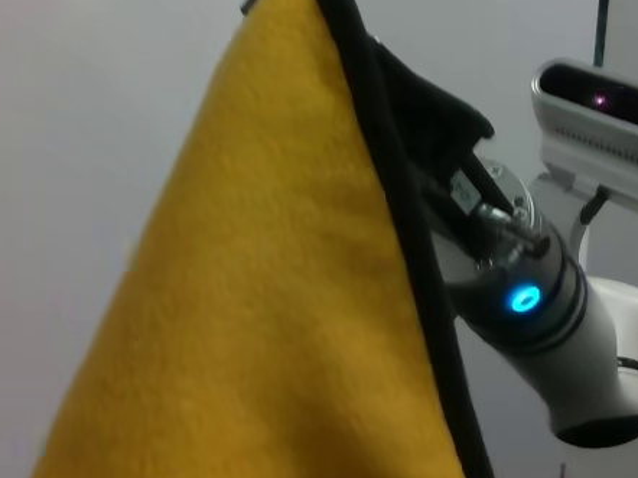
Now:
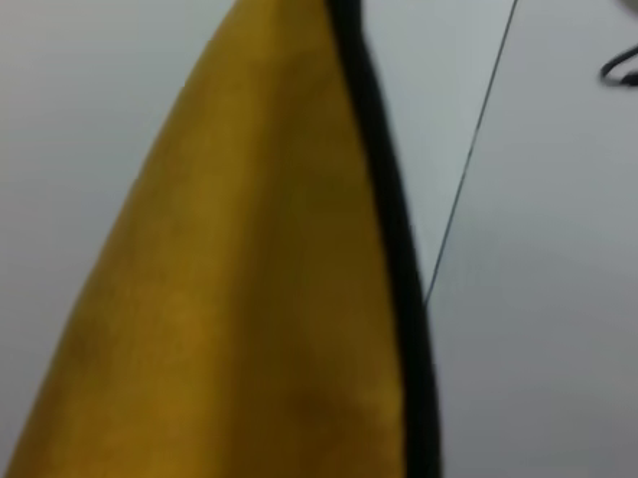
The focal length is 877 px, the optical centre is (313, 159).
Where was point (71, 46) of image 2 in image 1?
out of view
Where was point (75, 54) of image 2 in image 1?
out of view
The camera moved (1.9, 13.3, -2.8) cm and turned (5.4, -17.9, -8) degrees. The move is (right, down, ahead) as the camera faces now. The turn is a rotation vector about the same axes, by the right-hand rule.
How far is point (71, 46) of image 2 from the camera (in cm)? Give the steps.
Match in image 1: out of view, so can't triangulate
Depth ~ 60.5 cm
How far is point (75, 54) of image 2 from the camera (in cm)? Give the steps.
Match in image 1: out of view, so can't triangulate
Depth ~ 60.7 cm
